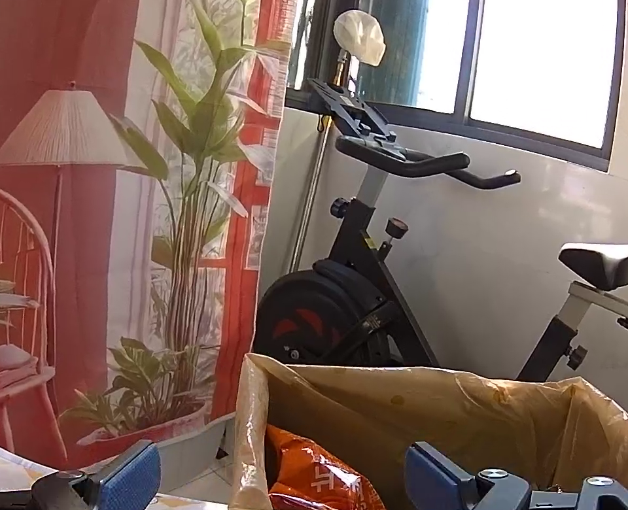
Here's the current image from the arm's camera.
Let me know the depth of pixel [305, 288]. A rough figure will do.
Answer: 1.3 m
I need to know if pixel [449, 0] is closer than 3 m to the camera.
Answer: Yes
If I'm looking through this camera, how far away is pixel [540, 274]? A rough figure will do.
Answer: 1.2 m
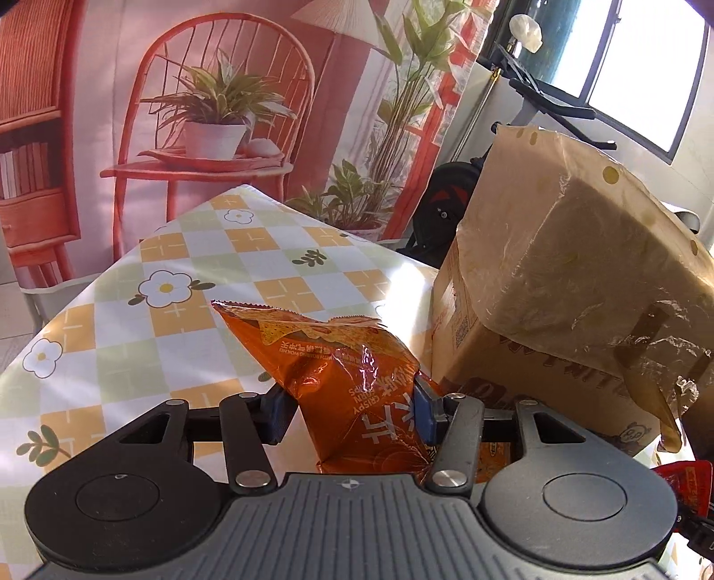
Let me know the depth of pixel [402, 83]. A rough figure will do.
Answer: 0.7 m
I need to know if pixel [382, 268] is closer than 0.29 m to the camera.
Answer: No
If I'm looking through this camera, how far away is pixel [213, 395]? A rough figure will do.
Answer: 0.2 m
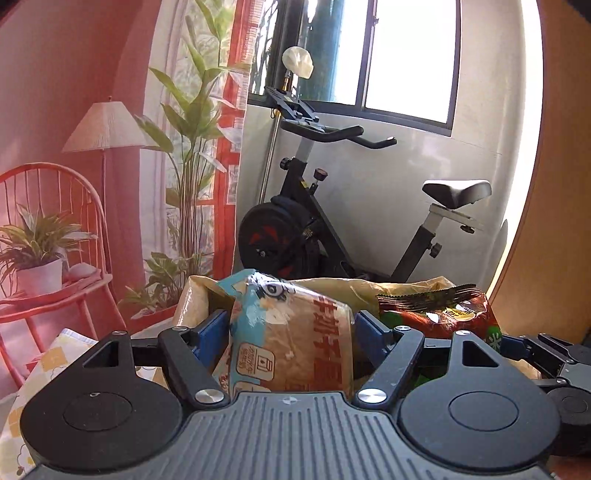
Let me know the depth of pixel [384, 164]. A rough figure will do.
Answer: 1.1 m
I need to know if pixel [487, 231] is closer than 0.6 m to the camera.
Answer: No
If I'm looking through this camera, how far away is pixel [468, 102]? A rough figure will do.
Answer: 0.8 m
